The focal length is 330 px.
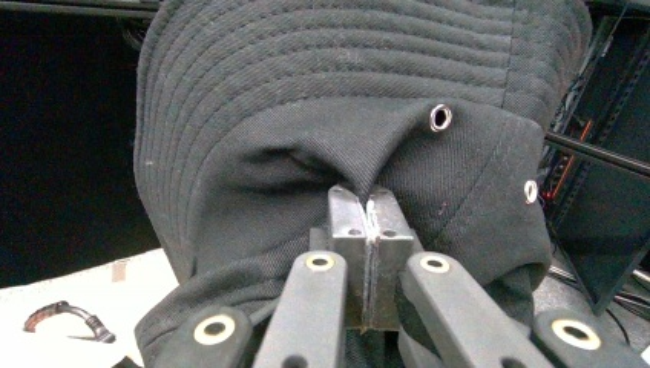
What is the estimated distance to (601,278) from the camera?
129.7 centimetres

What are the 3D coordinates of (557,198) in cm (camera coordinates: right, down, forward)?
(115.6, 7.4, 164.3)

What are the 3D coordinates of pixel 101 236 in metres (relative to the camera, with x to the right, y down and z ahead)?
(-0.740, 0.177, 1.101)

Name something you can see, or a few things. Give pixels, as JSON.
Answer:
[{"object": "stitched brim", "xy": [330, 46]}]

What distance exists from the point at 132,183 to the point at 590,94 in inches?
75.49

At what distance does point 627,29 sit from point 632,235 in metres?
0.827

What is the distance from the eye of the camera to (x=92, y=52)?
0.865 meters

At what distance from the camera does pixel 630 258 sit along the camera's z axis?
1.168 m

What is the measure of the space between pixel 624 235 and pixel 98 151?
5.948 feet

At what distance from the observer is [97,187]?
102.7 centimetres

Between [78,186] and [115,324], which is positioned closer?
[115,324]

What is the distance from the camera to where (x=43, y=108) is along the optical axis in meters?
0.867

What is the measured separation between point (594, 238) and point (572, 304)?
298 mm

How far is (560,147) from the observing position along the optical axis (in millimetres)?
980

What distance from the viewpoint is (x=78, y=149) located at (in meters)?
0.954

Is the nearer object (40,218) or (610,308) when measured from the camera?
(40,218)

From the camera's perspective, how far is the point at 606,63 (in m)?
1.423
